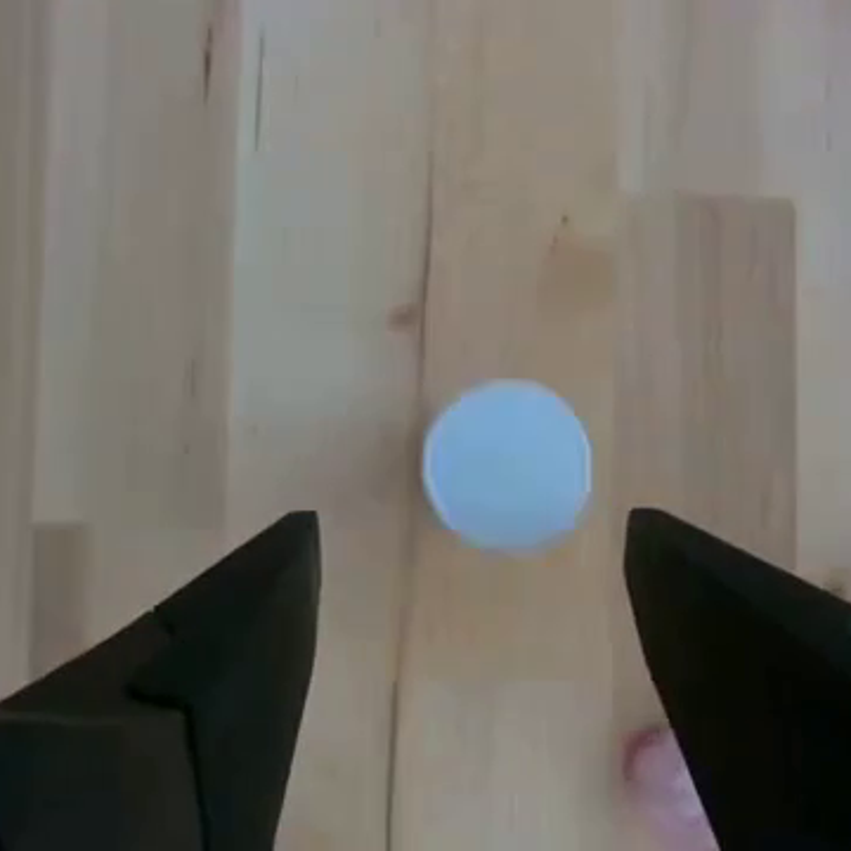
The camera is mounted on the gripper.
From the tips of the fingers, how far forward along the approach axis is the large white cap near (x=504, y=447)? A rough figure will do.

0.01 m

